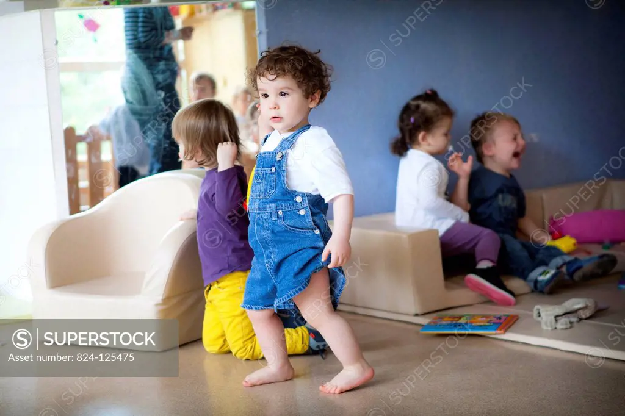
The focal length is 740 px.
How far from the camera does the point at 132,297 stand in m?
3.01

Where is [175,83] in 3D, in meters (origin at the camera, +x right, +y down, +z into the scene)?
(-0.70, -0.64, 3.75)

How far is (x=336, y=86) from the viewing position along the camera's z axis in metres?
3.91

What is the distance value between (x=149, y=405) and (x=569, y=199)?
3.06 metres

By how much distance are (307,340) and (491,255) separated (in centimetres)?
117

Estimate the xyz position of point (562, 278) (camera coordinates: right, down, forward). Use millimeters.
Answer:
(1223, 345, 3604)

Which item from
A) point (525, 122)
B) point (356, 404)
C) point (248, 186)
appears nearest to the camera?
point (356, 404)

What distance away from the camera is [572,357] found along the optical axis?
269 centimetres

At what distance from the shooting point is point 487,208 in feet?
13.2

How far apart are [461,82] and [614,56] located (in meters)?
1.28

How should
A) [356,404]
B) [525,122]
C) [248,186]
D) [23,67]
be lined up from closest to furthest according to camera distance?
[356,404] → [248,186] → [23,67] → [525,122]

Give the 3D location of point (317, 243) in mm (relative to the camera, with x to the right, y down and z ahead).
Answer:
(17, 116, 2434)

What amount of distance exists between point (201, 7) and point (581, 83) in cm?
250

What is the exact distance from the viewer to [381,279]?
3.46 meters

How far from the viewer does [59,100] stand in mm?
3613

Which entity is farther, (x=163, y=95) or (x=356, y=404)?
(x=163, y=95)

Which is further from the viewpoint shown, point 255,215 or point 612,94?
point 612,94

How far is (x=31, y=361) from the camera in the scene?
9.65ft

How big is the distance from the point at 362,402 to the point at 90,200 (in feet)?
6.63

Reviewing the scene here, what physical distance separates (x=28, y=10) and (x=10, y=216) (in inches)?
40.2

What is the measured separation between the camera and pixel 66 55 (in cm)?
363

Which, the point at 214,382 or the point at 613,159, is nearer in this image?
the point at 214,382

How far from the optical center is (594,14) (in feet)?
15.5
